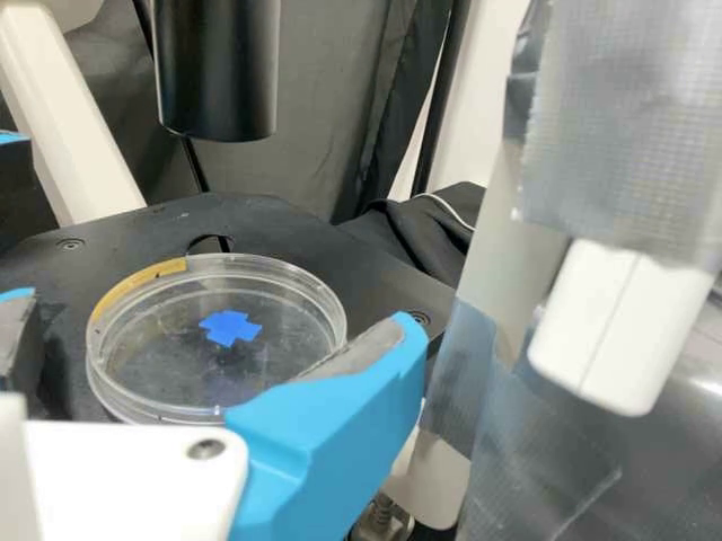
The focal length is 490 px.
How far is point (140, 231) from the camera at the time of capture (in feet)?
0.921

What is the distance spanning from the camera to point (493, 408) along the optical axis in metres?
0.124

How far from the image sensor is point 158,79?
0.194 metres

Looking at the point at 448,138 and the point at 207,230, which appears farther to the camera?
the point at 448,138

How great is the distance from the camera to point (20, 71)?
0.289 meters

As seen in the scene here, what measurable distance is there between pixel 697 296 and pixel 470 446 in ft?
0.296

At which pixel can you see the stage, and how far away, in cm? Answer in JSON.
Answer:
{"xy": [367, 284], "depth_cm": 26.5}

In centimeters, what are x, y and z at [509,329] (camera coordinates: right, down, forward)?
(3.6, 1.5, 12.2)

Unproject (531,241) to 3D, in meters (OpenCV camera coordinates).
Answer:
(0.038, -0.006, 0.112)

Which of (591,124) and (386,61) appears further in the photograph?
(386,61)

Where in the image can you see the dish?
[158, 352]

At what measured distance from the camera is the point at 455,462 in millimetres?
155

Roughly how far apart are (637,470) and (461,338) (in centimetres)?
5.1

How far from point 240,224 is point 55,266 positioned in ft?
0.326

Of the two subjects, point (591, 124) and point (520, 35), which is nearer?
point (591, 124)

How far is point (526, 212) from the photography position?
0.090 meters

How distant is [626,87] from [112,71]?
0.927m

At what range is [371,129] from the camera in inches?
41.87

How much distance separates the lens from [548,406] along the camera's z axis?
10.9cm
